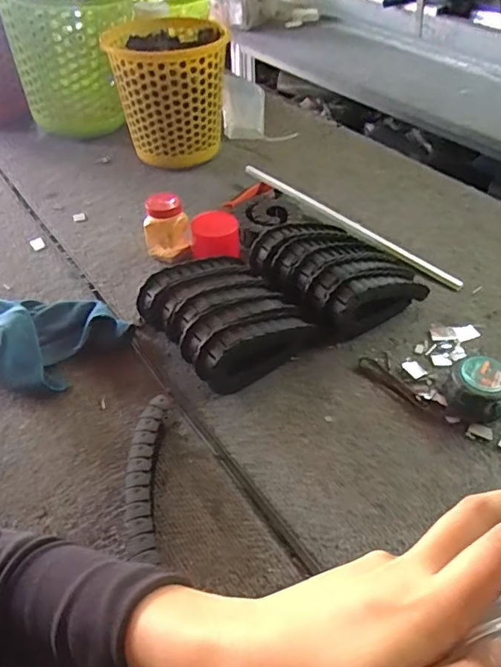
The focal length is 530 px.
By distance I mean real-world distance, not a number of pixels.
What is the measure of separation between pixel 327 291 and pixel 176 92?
43.8cm

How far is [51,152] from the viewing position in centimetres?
103.1

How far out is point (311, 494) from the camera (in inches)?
18.63

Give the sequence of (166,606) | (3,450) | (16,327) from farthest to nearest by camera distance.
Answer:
(16,327), (3,450), (166,606)

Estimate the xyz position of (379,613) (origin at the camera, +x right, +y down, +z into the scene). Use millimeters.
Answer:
(48, 104, 191)

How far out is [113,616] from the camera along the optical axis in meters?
0.23

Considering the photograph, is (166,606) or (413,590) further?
(166,606)

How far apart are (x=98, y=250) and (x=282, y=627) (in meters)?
0.66

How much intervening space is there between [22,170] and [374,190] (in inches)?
24.20

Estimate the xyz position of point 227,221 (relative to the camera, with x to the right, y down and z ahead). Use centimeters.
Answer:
(-3.0, -14.5, 71.4)

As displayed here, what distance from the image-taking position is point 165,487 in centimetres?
48.6

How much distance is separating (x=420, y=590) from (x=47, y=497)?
386 millimetres

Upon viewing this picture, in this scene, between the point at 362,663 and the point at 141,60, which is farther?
the point at 141,60

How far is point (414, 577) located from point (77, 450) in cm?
39.2

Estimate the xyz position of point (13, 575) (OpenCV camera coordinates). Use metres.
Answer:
(-0.128, 0.130, 0.274)

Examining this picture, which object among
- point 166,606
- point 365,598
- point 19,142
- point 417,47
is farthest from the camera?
point 417,47

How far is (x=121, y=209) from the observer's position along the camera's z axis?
823mm

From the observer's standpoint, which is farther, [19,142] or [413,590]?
[19,142]

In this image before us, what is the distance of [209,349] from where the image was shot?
1.742 feet

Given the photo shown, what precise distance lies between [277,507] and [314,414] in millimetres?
112

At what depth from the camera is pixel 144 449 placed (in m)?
0.48

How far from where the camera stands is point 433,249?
0.76 m

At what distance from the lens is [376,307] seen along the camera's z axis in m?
0.60
